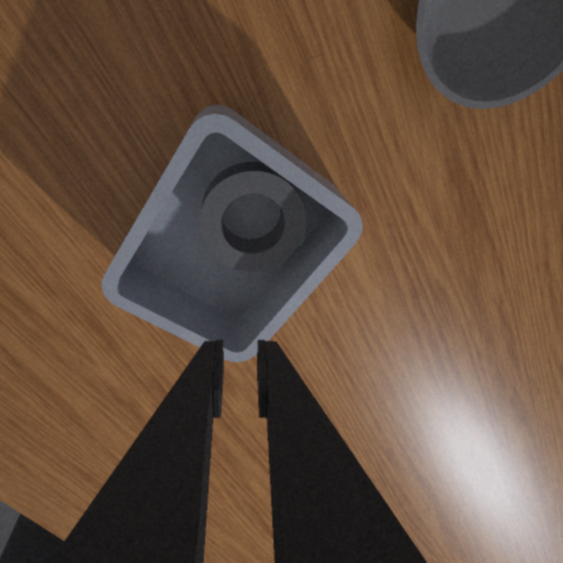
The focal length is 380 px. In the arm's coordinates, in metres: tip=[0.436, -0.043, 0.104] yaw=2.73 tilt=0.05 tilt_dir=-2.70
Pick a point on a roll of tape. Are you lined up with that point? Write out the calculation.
Roll of tape: at (260, 246)
Spot straight below the gripper: (235, 232)
Offset right in the image ≈ 0.013 m
Offset up in the image ≈ -0.003 m
Image right, in the arm's axes = (cos(yaw), sin(yaw)) = (cos(2.73), sin(2.73)) = (-0.916, 0.400)
Image up, in the arm's axes = (-sin(yaw), cos(yaw)) = (-0.400, -0.916)
Move = offset right × image right + offset up × image up = 0.013 × (-0.916, 0.400) + (-0.003) × (-0.400, -0.916) = (-0.011, 0.008) m
Goal = tip + move = (0.436, -0.043) + (-0.011, 0.008) = (0.425, -0.035) m
Distance to move = √((-0.011)² + 0.008²) = 0.014 m
Lined up (within 0.02 m)? 0.014 < 0.02, so yes
